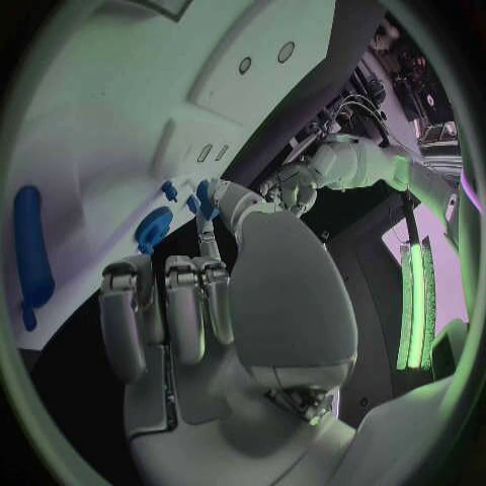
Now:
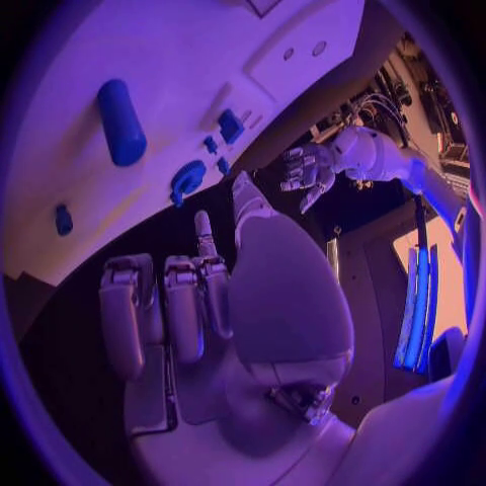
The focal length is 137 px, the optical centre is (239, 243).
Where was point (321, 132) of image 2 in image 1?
[300, 142]
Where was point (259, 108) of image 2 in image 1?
[221, 138]
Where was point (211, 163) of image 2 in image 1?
[177, 207]
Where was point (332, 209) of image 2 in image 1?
[318, 215]
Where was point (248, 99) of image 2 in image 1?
[204, 132]
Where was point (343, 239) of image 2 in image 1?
[332, 242]
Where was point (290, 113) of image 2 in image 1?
[262, 134]
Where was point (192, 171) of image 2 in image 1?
[156, 220]
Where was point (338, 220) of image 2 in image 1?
[326, 225]
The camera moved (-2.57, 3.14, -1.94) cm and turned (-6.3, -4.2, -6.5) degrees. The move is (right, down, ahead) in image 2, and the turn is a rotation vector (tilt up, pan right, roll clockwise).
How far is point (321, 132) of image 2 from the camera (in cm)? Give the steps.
Same point in image 1: (300, 142)
Lens distortion: too large to triangulate
Depth: about 109.7 cm
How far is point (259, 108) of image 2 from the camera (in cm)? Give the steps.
Same point in image 1: (221, 138)
Lens distortion: too large to triangulate
Depth: about 15.4 cm
